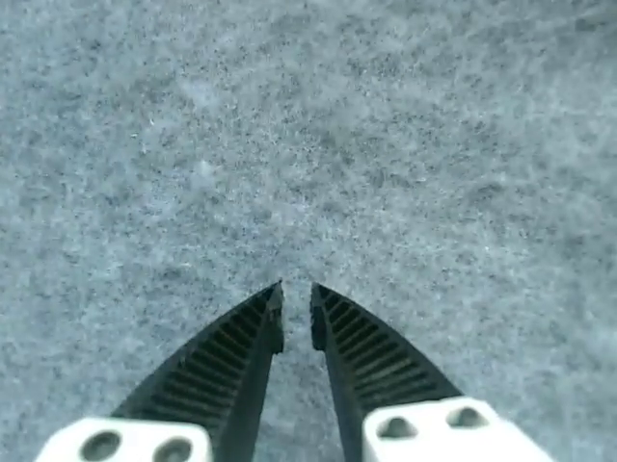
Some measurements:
From the camera, how far is the surface at (346,263) (inches)?
=> ~5.2 inches.
Between the surface at (276,377) and the surface at (308,406), what's the distance (inches)?
=> ~0.5 inches.
Depth of the surface at (276,377) from the viewer (inches)?
=> ~5.2 inches.
